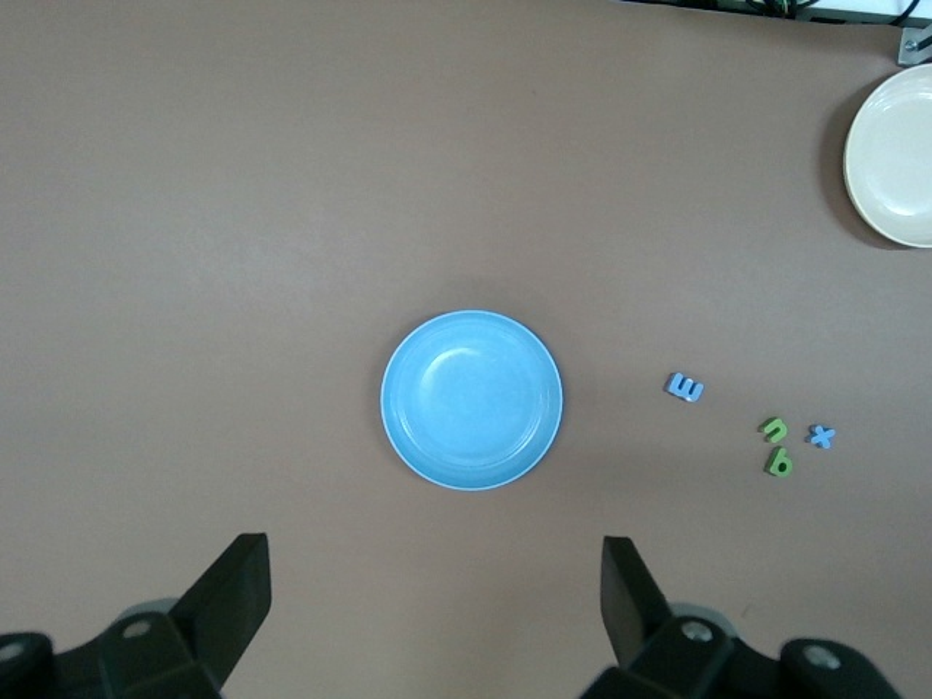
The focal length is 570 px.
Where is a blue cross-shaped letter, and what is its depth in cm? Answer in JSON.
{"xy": [820, 436], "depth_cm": 65.7}
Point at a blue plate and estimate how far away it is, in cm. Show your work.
Location: (471, 385)
Opposite edges: (471, 310), (471, 490)
Size in the image = 490 - 310 = 180 px
Real size ~ 19.9 cm
Distance from the camera = focal length * real size / size in the image = 570 * 19.9 / 180 = 63.0 cm
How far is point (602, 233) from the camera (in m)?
0.64
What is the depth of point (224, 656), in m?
0.12
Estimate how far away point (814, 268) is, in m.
0.65
